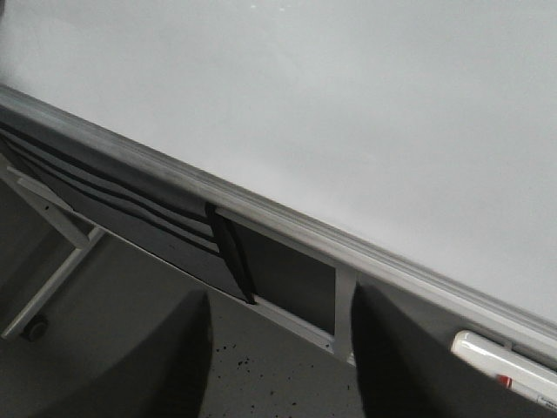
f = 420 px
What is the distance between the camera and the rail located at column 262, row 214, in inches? 11.1 inches
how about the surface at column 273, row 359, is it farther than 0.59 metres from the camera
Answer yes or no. Yes
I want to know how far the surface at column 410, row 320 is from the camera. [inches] 3.6 inches
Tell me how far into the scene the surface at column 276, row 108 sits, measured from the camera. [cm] 25.4 centimetres
